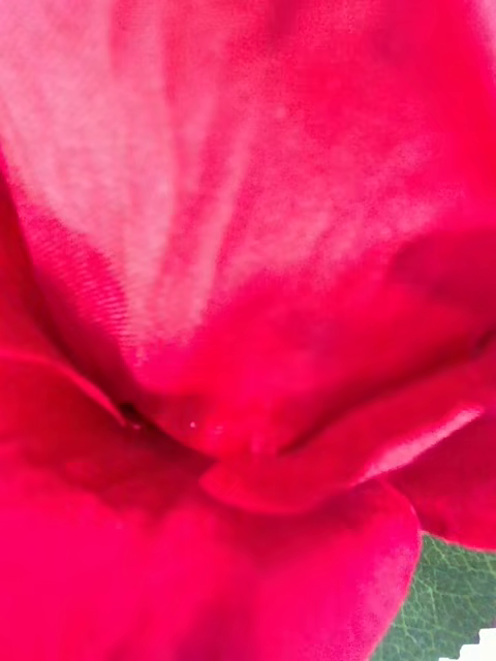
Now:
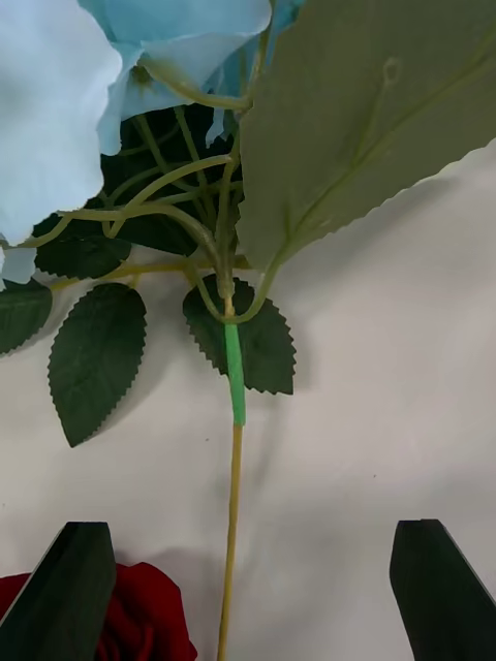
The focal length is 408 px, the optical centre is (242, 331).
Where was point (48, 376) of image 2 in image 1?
out of view
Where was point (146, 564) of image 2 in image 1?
out of view
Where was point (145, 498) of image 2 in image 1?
out of view
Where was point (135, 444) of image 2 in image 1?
out of view
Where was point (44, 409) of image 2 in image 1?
out of view
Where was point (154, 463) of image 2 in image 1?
out of view
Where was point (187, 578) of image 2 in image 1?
out of view
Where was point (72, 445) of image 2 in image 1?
out of view
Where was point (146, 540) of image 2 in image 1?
out of view
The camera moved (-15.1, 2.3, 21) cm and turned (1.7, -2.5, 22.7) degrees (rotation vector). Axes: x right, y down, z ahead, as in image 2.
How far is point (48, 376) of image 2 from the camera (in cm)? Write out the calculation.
Same point in image 1: out of view, so can't triangulate
Depth by eye ≈ 14.5 cm
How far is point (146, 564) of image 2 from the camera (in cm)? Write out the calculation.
Same point in image 1: out of view, so can't triangulate
Depth by eye ≈ 13.5 cm
